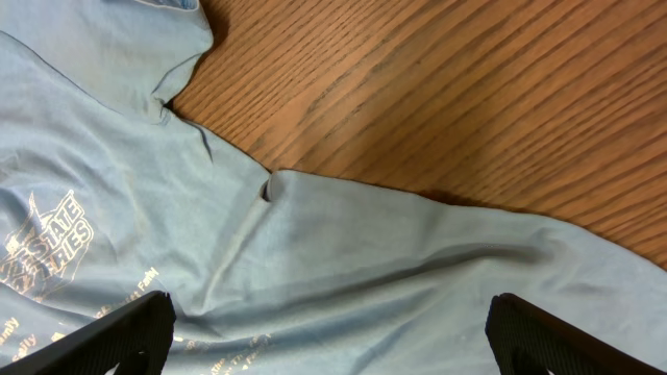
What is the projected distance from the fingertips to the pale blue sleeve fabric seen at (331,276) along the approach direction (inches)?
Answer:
4.4in
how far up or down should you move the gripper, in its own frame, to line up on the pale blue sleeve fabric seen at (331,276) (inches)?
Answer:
down by 3.1in
